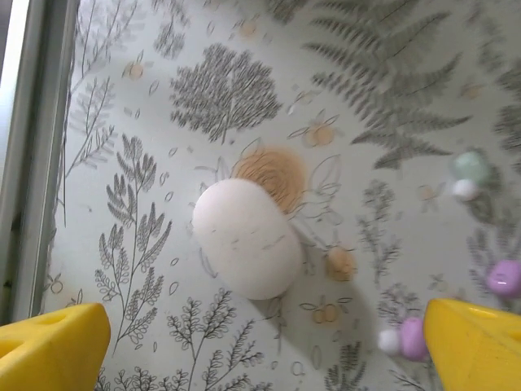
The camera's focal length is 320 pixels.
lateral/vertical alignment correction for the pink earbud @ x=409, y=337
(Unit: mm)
right: 72 / down: 59
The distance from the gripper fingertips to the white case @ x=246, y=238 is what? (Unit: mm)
53
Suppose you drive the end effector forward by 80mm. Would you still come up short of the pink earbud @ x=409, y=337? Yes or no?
No
